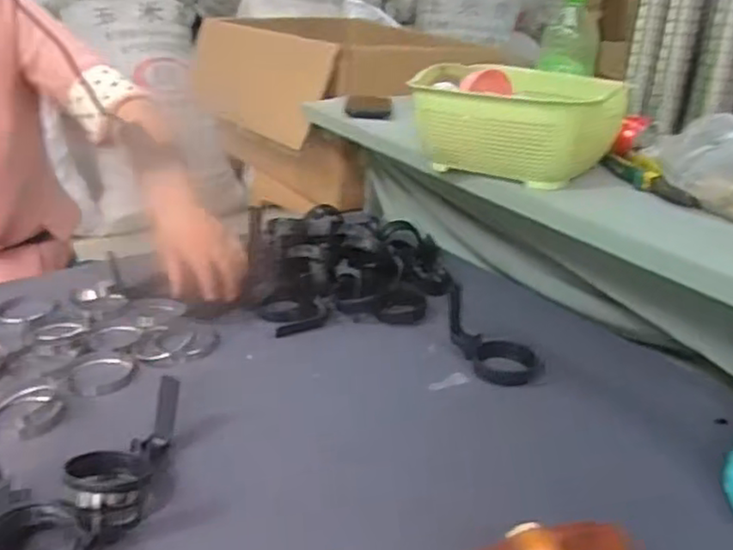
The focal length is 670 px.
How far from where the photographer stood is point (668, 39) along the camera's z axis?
1.031 m

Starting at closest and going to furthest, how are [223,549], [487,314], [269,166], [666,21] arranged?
1. [223,549]
2. [487,314]
3. [666,21]
4. [269,166]

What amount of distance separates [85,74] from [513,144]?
23.17 inches

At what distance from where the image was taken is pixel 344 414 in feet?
2.275

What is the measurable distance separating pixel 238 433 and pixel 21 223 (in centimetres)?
59.4

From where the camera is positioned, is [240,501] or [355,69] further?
[355,69]

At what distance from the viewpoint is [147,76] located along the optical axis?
2.175 m

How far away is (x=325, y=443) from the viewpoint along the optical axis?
65.7 cm

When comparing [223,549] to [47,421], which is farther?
[47,421]

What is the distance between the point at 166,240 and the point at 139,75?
158.7 cm

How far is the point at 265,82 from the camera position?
134.6cm

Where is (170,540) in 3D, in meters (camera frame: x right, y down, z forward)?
(-0.157, 0.212, 0.540)

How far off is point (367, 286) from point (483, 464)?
1.107 ft

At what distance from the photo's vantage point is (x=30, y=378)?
2.373 feet

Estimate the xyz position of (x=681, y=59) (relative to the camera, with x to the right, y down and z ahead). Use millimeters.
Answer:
(478, -327, 1024)

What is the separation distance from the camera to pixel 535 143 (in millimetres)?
745

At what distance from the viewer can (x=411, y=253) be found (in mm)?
943

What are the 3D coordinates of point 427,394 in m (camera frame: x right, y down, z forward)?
(0.065, 0.127, 0.716)

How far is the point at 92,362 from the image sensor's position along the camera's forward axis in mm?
753

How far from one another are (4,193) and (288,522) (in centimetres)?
70.6

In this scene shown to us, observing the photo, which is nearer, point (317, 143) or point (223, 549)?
point (223, 549)

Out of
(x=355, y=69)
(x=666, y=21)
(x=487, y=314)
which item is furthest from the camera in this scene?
(x=355, y=69)

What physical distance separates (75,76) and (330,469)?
2.203 ft
